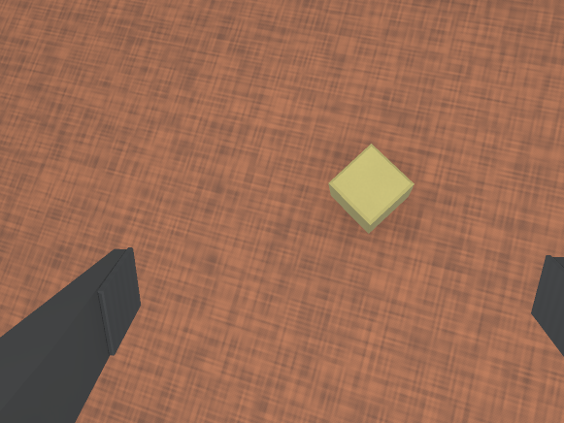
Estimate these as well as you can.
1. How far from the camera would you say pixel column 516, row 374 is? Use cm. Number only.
16.9
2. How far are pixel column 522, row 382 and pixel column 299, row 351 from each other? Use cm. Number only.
8.1
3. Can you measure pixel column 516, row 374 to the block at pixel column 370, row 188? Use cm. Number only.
8.6
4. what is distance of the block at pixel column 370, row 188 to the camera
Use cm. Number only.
16.9
